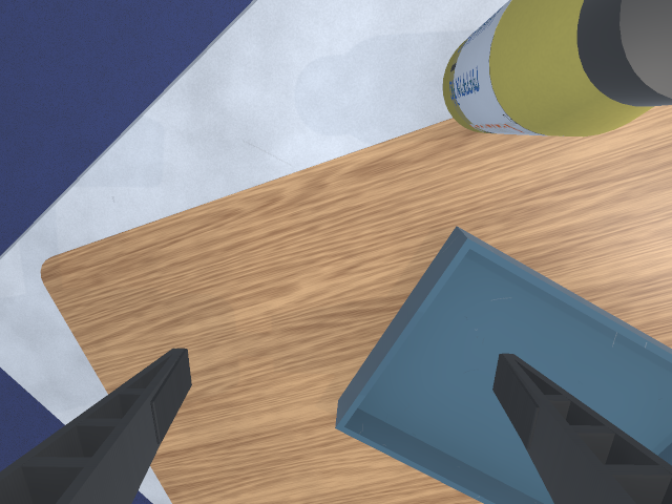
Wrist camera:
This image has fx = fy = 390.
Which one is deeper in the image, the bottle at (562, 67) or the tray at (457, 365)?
Probably the tray.
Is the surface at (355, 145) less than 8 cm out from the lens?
Nope
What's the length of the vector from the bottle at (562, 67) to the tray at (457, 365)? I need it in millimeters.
It's about 163 mm.
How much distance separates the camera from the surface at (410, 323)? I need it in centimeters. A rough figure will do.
Approximately 18 cm.
